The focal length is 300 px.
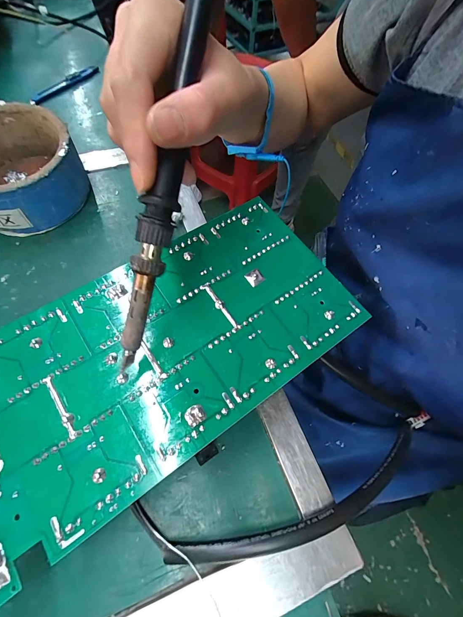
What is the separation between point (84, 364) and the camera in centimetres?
19.2

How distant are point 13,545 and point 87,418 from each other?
6.7cm

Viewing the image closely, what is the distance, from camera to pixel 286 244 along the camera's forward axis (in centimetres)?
24.7

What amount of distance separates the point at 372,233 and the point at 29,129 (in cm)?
37.2

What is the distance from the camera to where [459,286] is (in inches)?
7.73

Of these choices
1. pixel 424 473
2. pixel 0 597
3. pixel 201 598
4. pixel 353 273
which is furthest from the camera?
pixel 424 473

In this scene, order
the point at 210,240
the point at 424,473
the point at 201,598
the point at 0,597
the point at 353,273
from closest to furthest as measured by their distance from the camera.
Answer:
the point at 0,597, the point at 201,598, the point at 210,240, the point at 353,273, the point at 424,473

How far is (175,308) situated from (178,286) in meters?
0.017

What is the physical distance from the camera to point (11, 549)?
0.502 ft

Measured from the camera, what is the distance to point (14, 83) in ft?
1.480

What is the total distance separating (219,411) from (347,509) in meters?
0.104

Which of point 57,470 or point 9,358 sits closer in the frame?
point 57,470

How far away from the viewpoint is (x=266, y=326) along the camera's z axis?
0.712 ft

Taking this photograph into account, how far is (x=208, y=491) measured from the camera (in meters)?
0.210

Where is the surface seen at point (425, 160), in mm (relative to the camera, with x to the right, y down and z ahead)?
(123, -95, 194)

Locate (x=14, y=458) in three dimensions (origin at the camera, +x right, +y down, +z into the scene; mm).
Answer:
(-125, 86, 168)

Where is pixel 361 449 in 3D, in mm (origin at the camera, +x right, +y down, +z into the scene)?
(137, 150, 329)

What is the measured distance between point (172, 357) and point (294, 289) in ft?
0.343

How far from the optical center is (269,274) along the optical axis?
0.235m

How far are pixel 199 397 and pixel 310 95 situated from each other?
332 millimetres

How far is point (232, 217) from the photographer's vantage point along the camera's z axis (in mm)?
249

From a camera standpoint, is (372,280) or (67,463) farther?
(372,280)
